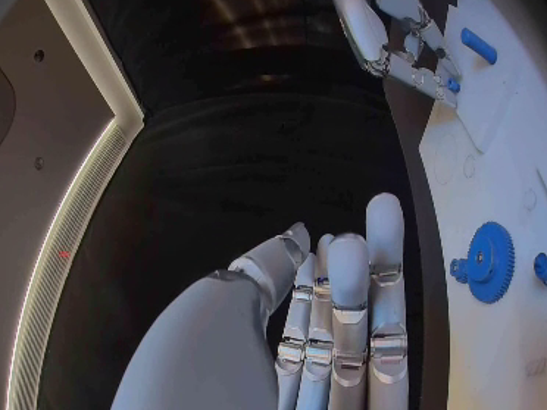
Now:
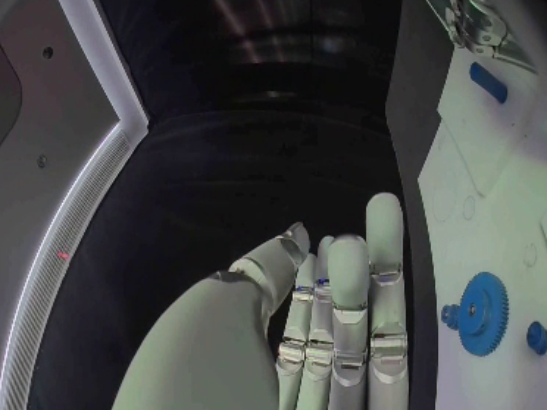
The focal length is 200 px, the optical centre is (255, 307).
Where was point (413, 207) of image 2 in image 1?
[416, 173]
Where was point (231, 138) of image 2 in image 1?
[229, 124]
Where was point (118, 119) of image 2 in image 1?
[113, 115]
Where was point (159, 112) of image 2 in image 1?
[154, 104]
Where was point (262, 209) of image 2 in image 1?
[264, 190]
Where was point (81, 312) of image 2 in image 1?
[86, 309]
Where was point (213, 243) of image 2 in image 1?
[217, 227]
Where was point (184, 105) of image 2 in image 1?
[179, 95]
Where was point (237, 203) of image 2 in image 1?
[238, 186]
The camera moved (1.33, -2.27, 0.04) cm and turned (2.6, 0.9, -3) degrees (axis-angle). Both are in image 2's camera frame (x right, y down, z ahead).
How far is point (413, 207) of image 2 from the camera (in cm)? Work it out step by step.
In image 1: (416, 173)
Lens distortion: too large to triangulate
Depth by eye ≈ 26.5 cm
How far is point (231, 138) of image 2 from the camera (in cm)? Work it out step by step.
In image 1: (229, 124)
Lens distortion: too large to triangulate
Depth by eye ≈ 91.4 cm
